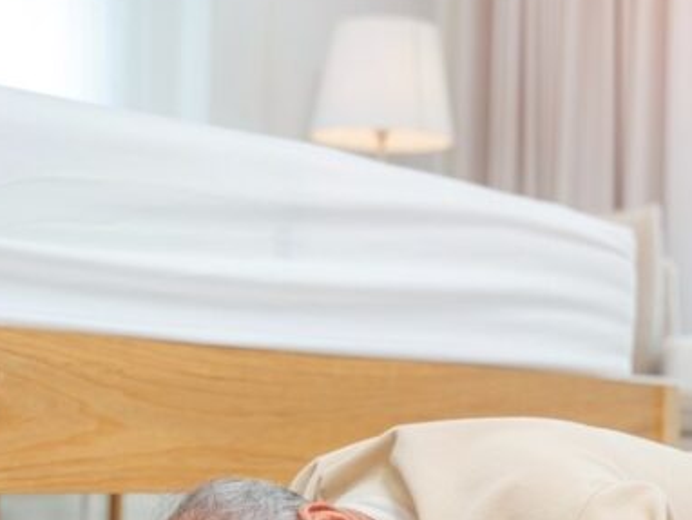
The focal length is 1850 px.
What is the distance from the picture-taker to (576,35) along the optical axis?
513 cm

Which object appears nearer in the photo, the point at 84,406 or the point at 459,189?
the point at 84,406

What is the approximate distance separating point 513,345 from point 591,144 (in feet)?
8.77

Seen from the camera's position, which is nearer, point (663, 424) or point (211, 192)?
point (211, 192)

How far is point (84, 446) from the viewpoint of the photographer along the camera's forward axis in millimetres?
1963

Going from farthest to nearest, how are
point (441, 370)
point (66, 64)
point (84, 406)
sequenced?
point (66, 64), point (441, 370), point (84, 406)

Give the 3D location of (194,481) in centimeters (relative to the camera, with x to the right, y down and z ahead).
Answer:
(-17, 25, 207)

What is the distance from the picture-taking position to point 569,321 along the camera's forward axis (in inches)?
102

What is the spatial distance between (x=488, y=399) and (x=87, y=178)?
0.66 m

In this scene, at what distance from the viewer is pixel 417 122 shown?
4.62m

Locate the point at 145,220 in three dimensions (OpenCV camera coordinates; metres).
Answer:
(-0.22, -0.04, 2.10)

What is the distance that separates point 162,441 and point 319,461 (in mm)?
500

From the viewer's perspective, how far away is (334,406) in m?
2.24

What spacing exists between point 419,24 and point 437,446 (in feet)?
10.9

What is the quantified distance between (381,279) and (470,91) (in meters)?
3.05

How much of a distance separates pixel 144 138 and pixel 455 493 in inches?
33.5

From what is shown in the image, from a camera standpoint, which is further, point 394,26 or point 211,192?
point 394,26

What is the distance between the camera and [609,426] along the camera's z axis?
2675 millimetres

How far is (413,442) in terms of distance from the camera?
4.78ft

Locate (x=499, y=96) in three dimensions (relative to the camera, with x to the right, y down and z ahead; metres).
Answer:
(0.43, -0.46, 5.24)

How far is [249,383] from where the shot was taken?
214cm

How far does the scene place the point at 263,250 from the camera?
2216 millimetres

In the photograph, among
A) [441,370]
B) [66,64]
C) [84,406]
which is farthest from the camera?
[66,64]
